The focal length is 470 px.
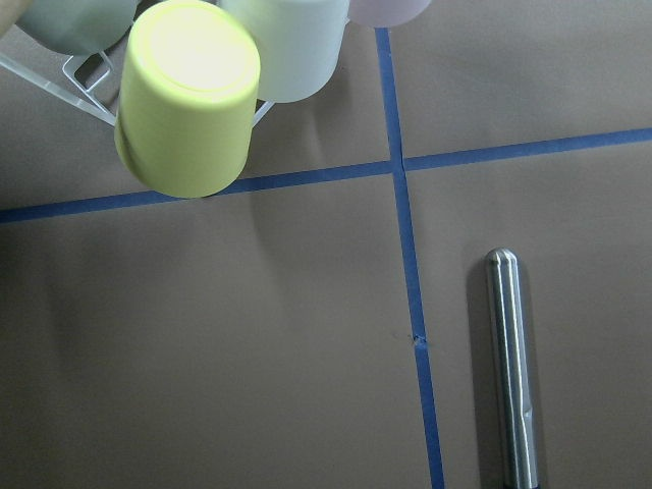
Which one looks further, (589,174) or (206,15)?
(589,174)

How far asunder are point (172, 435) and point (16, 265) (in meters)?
0.174

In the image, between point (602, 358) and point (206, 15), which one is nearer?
point (206, 15)

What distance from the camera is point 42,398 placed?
357 millimetres

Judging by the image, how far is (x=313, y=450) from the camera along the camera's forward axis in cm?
35.8

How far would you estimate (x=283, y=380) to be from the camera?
0.358m

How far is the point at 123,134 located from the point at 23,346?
217mm

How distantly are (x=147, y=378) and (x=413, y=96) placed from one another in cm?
29.2

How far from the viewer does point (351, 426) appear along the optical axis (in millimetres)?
358

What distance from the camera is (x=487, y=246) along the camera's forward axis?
1.171ft

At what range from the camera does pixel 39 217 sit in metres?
0.356

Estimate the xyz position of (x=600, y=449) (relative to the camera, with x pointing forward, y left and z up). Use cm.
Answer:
(35.9, -20.9, -15.4)

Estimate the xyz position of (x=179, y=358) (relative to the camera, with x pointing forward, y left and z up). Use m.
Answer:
(0.357, 0.111, -0.084)

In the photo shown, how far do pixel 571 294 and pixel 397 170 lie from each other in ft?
0.528

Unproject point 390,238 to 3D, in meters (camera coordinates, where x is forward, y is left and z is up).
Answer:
(0.357, -0.048, 0.006)

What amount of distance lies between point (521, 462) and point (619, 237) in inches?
7.17

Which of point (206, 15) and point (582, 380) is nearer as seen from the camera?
point (206, 15)

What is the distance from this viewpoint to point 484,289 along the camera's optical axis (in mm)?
357

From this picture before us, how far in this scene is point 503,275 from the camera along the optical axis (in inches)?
13.42

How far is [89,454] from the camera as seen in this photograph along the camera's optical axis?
35.8cm

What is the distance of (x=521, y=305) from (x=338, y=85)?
0.211 metres
